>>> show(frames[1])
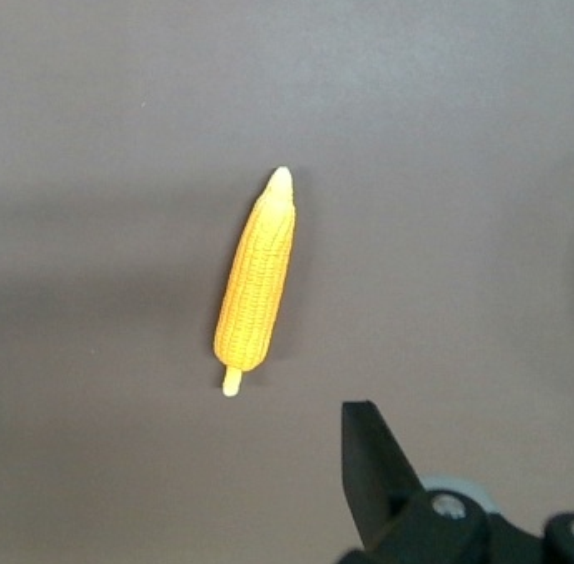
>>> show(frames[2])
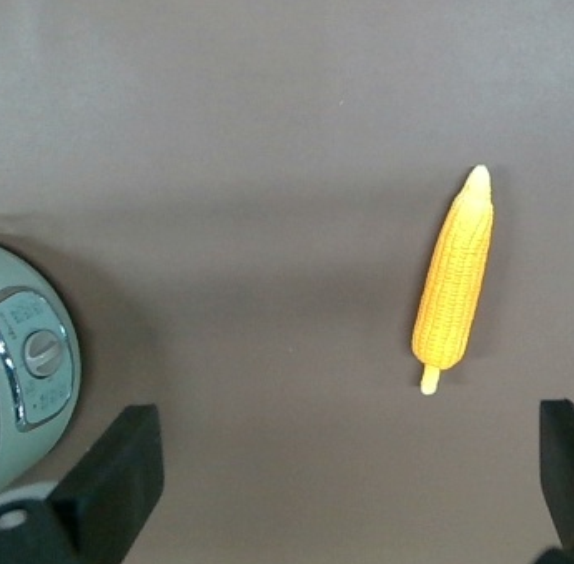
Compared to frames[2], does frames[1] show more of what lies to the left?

No

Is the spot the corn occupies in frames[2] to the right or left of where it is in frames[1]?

Right

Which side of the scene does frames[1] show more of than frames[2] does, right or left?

Right

